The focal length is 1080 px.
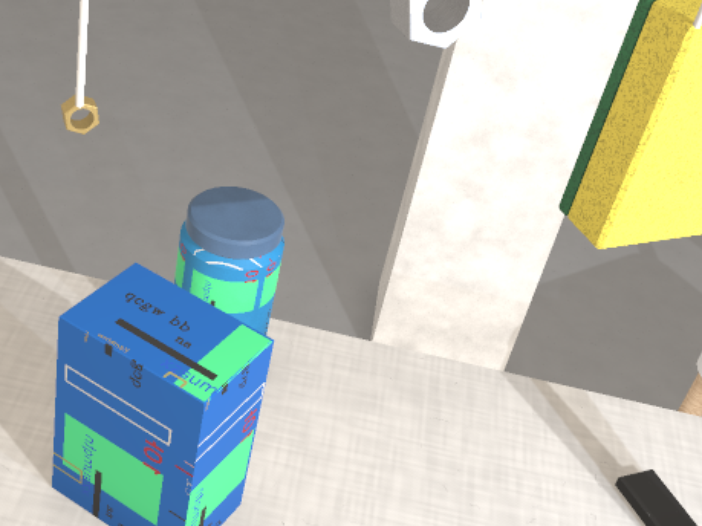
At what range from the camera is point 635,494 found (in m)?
0.751

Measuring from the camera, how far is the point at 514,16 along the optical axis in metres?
1.502

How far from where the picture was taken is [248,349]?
0.594m

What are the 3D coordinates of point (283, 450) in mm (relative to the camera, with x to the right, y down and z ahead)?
(-46, 128, 735)

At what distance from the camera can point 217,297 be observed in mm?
704

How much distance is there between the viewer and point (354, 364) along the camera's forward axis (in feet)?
2.680

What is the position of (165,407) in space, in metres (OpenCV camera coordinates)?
(-0.099, 0.077, 0.573)

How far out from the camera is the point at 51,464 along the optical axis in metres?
0.686

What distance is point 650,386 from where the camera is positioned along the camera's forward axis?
1.997 m

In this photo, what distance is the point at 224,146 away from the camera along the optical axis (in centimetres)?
235.3

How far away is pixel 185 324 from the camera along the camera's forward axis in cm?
59.9
